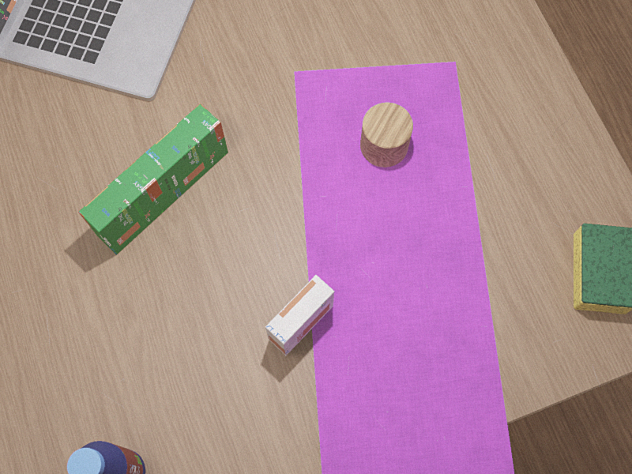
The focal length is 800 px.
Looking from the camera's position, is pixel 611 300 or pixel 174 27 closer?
pixel 611 300

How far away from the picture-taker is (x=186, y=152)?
35.04 inches

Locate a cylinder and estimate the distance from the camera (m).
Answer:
[385,134], 0.923 m

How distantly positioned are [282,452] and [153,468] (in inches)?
5.45

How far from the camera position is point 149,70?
1.003m

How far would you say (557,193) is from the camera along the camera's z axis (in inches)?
37.90

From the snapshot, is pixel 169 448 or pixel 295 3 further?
pixel 295 3

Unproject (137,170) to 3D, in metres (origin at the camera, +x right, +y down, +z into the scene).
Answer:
(-0.195, -0.073, 0.883)

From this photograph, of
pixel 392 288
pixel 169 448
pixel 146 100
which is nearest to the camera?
pixel 169 448

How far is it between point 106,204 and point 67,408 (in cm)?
22.8

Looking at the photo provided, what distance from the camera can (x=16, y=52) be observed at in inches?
39.80

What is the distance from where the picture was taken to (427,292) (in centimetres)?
92.1

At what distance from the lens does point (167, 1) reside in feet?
3.396

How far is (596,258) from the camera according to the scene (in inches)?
35.38

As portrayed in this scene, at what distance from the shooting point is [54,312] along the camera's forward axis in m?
0.916

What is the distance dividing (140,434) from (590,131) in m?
0.641

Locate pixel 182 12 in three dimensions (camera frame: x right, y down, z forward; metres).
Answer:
(-0.171, -0.288, 1.030)

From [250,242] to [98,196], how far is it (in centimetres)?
18.2
